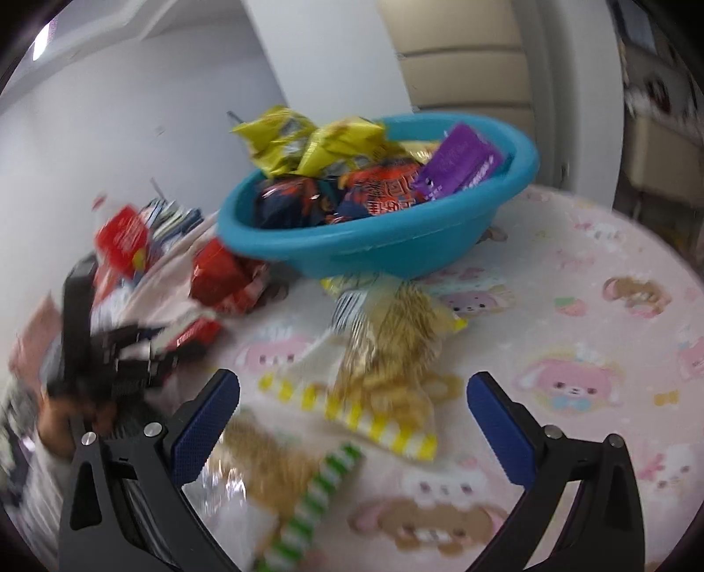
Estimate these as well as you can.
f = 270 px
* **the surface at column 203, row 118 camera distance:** 2046 millimeters.
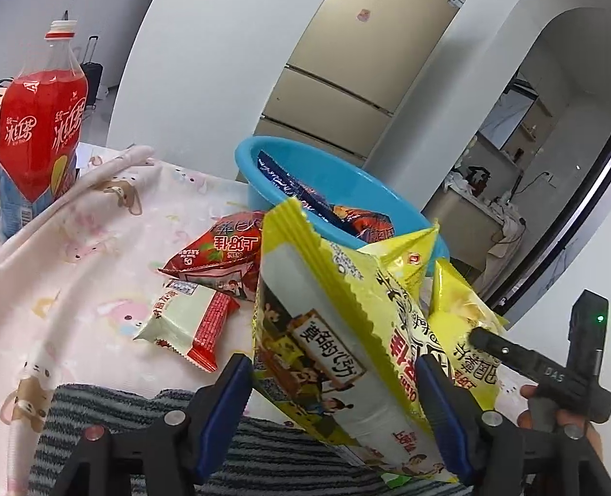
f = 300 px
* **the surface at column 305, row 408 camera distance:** 109 millimeters.
